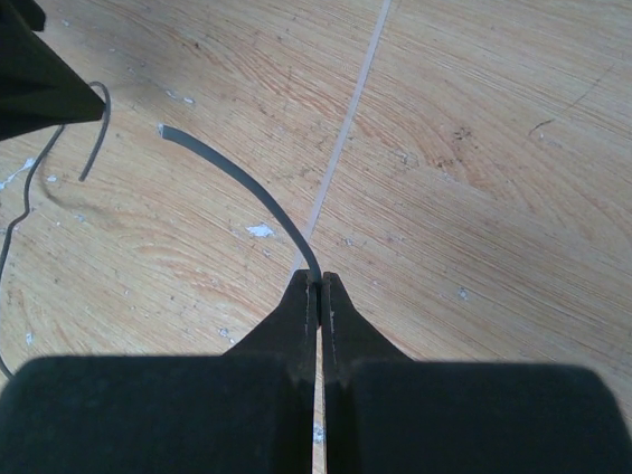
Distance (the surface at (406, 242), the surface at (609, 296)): 10.6 centimeters
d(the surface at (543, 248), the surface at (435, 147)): 8.1 centimeters
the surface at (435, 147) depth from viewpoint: 25.2 centimeters
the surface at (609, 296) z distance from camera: 21.6 centimeters
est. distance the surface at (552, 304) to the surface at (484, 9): 18.0 centimeters
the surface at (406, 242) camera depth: 24.6 centimeters
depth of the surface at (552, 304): 22.2 centimeters
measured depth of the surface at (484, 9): 26.2 centimeters
